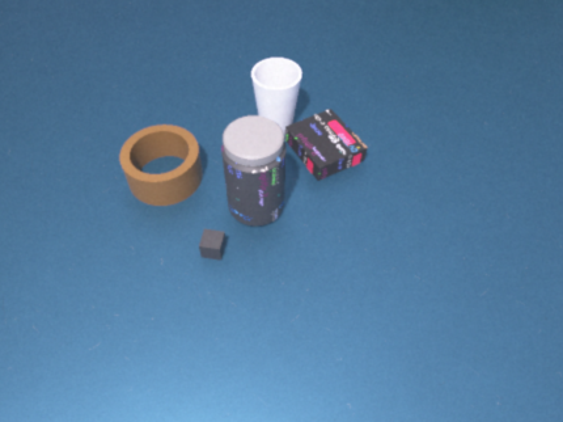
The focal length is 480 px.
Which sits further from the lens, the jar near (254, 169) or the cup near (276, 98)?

cup

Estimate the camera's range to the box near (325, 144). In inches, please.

25.5

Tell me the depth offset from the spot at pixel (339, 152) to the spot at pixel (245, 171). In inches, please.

-5.0

